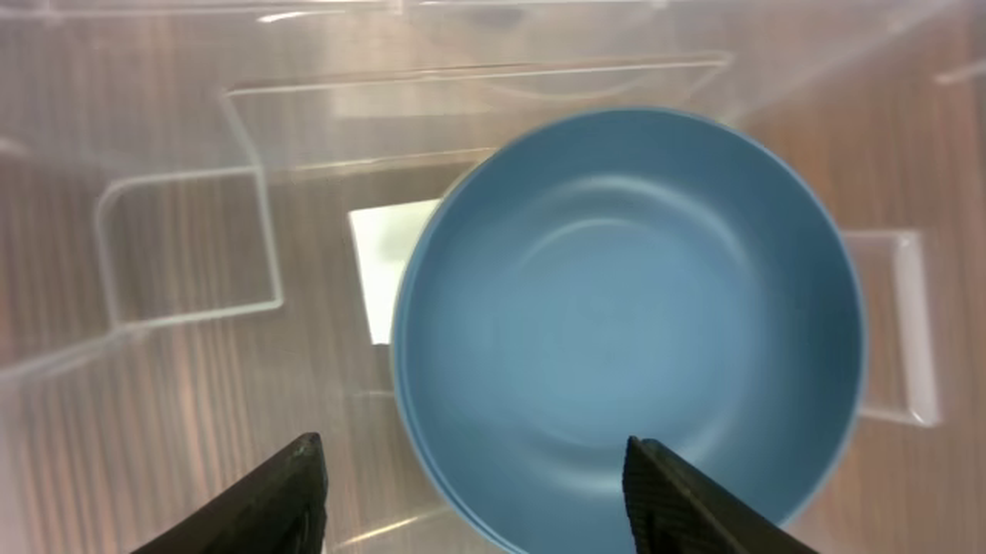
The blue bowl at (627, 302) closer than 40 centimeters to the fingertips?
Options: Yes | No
Yes
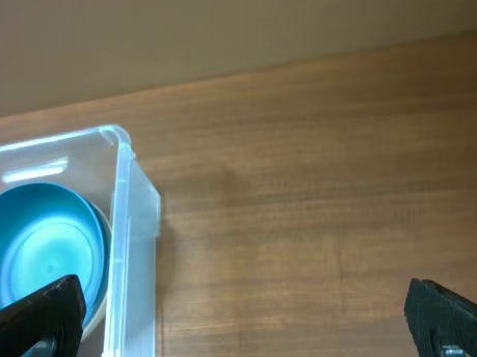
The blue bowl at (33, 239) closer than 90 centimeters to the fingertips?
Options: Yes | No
Yes
